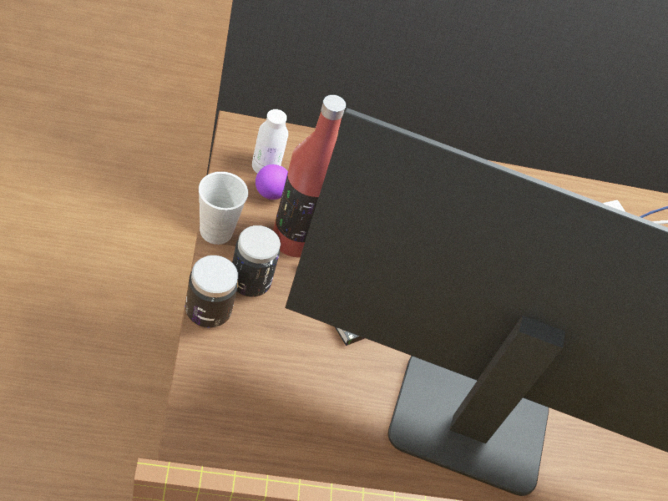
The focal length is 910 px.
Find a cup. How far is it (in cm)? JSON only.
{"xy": [221, 196], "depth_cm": 140.2}
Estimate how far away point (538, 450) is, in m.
1.303
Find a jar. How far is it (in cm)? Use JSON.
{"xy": [255, 260], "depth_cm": 129.1}
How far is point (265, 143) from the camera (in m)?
1.454
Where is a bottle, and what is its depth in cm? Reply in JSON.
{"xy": [306, 179], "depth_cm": 128.5}
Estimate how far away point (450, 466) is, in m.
1.260
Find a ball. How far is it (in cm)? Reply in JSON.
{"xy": [270, 181], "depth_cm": 144.4}
